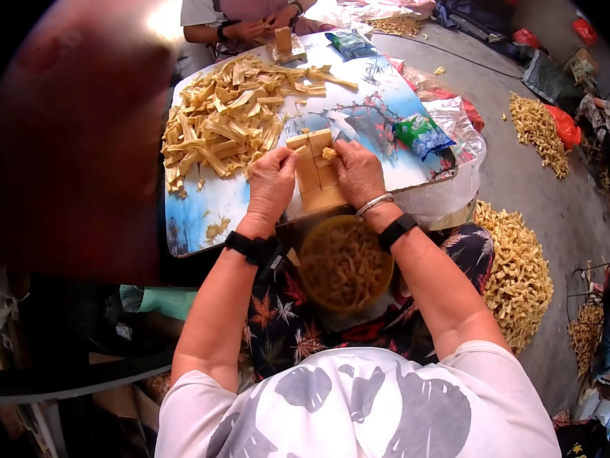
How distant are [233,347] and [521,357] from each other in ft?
3.831

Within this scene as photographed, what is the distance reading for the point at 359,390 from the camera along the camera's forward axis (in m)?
0.232

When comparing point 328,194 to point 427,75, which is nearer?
point 328,194

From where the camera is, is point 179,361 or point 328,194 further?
point 328,194

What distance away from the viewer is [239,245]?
0.964ft

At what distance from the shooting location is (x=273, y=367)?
0.396 m

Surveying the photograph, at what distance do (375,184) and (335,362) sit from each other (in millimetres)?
267

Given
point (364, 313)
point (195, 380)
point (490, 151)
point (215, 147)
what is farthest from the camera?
point (490, 151)

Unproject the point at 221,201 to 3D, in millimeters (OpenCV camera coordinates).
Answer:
(-157, -53, 420)

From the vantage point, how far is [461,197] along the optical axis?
1.511 feet

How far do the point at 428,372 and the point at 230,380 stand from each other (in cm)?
25.5

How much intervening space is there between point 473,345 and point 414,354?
21.3cm

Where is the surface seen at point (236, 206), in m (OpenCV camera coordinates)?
(-0.122, -0.041, 0.412)

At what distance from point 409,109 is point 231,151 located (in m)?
0.378

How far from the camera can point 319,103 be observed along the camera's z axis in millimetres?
450

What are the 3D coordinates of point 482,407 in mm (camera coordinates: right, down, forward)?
(157, 152, 115)

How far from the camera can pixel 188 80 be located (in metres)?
0.539

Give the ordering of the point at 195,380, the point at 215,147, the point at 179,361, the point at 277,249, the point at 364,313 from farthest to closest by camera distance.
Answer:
1. the point at 364,313
2. the point at 215,147
3. the point at 277,249
4. the point at 179,361
5. the point at 195,380

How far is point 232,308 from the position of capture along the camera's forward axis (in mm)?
272

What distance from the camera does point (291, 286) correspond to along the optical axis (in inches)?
18.26

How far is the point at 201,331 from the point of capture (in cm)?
24.5

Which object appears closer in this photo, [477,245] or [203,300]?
[203,300]

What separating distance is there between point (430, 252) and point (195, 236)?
39.6cm
